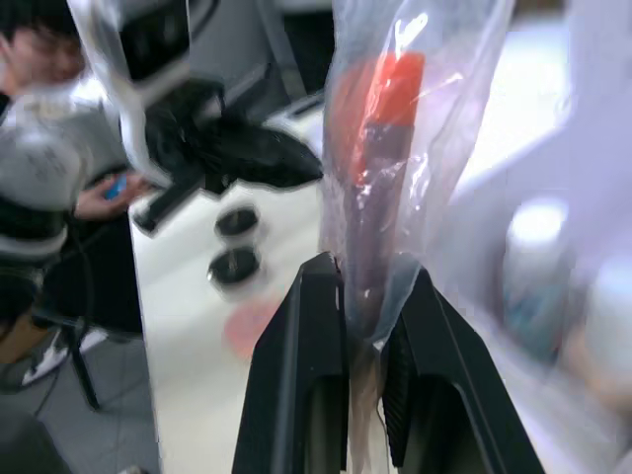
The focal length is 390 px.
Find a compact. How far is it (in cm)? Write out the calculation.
Location: (235, 266)
Endpoints: (208, 276), (257, 258)
Span in the image = sqrt((257 - 208)**2 + (276 - 258)**2) = 52 px
Real span ~ 5.4 cm
Distance = focal length * real span / span in the image = 390 * 5.4 / 52 = 40.5 cm
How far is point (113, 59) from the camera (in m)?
0.177
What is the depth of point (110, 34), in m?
0.167
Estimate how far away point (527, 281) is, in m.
0.191
